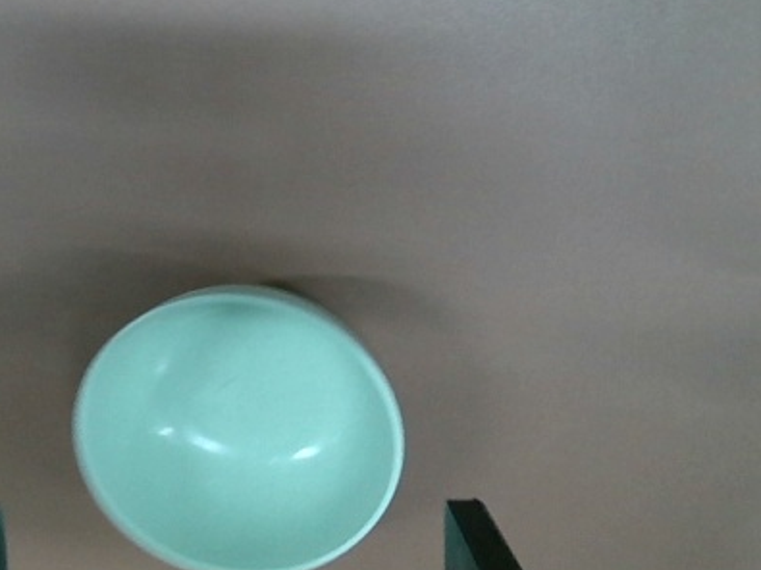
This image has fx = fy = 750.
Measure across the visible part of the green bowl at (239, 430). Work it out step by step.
Actual span ≈ 12.9 cm
Opposite edges: (158, 308), (320, 566)
Span in pixels = sqrt((320 - 158)^2 + (566 - 308)^2) = 305 px
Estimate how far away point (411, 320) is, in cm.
33.7
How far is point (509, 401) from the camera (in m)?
0.345
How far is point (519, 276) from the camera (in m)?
0.326
